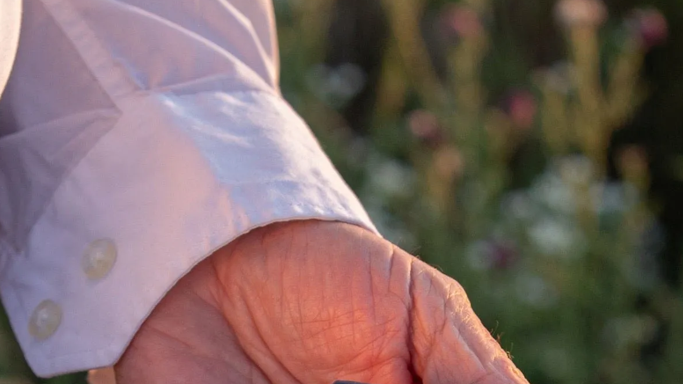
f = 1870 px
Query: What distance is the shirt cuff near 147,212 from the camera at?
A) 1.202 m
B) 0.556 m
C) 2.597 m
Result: B)
